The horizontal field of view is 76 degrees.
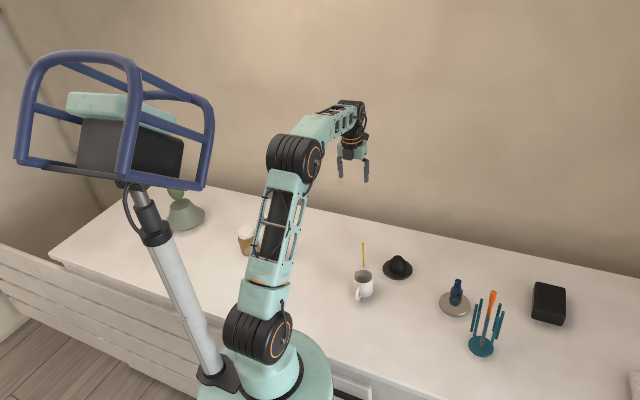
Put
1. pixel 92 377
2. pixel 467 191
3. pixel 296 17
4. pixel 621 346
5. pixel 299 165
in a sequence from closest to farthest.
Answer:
1. pixel 299 165
2. pixel 621 346
3. pixel 296 17
4. pixel 467 191
5. pixel 92 377

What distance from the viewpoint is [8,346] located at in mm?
2489

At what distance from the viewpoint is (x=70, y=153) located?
8.838 feet

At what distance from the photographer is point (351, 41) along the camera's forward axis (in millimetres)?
1467

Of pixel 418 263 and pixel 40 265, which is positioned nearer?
pixel 418 263

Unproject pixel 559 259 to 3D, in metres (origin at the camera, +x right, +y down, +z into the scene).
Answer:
(0.945, 0.235, 1.612)

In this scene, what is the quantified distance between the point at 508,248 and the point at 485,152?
17.92 inches

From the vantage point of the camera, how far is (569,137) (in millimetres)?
1338

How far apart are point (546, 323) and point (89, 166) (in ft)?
4.286

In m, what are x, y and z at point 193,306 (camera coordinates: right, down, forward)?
(-0.278, 0.234, 0.898)

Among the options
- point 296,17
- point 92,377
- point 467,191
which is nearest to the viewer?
point 296,17

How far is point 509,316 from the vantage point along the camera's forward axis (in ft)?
4.255

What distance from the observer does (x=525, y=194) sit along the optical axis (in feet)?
4.977

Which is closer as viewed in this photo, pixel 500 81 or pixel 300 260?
pixel 500 81

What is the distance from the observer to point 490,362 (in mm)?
1179

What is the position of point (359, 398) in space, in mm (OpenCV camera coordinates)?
(126, 634, 1306)

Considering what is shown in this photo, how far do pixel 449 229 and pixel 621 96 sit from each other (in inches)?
30.51

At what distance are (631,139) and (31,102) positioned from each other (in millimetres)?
1544

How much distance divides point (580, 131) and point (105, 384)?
2.519m

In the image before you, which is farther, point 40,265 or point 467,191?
point 40,265

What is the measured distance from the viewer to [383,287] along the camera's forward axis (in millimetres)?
1439

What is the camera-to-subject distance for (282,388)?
97.8 cm

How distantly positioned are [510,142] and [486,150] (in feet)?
0.279
